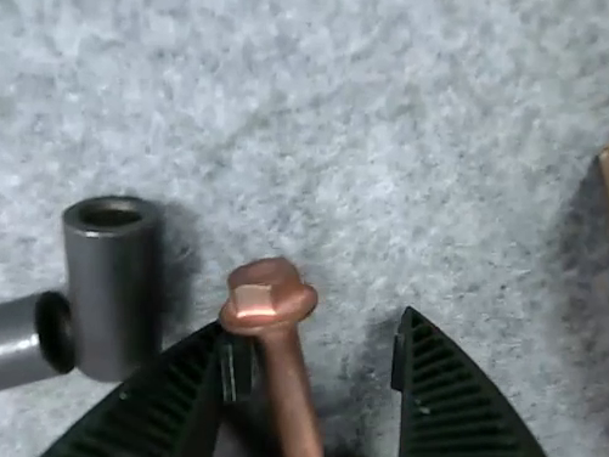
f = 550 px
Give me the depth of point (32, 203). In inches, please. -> 4.6 in
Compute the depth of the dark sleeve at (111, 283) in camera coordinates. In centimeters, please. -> 11.6 cm
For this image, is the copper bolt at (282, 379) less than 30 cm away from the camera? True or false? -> true
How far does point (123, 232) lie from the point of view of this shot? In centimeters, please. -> 11.4 cm
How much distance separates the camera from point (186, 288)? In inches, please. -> 5.2 in
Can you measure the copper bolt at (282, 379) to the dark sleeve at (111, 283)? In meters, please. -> 0.043 m
